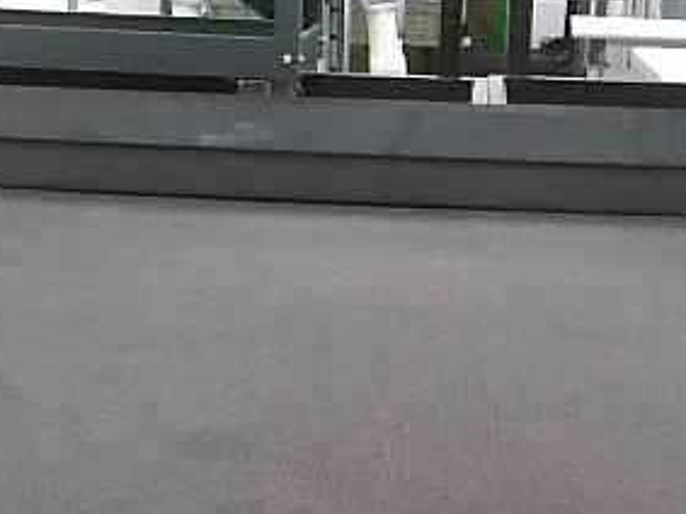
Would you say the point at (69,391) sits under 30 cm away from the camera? No
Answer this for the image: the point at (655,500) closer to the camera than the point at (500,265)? Yes
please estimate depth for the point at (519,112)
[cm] Around 95.8 cm
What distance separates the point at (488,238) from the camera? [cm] Around 87.1 cm
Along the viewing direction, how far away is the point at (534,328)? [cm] Around 69.4 cm
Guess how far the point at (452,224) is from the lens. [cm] Around 91.3 cm
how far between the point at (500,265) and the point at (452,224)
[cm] Around 10.7 cm
